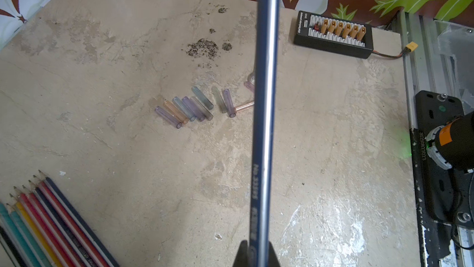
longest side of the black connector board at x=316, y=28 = 14cm
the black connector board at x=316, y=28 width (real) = 7cm
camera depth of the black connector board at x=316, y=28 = 35cm
